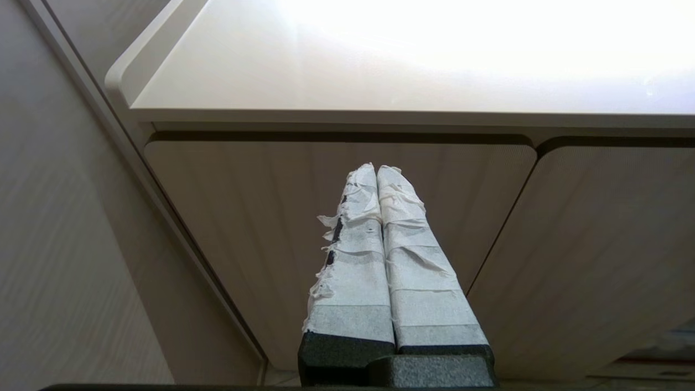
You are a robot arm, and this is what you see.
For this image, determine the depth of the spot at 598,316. Close to 63.8cm.
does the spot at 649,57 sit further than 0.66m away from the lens no
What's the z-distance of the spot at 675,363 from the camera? The depth is 92.5cm.
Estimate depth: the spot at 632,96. Close to 32.6cm.
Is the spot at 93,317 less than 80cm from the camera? yes
